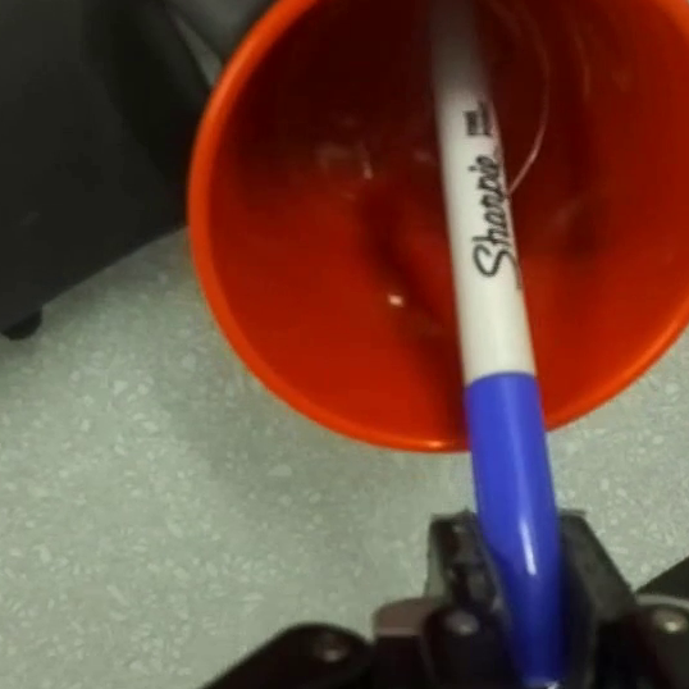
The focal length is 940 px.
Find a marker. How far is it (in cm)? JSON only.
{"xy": [497, 350], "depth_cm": 16.2}
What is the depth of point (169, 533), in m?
0.294
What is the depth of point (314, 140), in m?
0.204
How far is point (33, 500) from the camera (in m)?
0.285
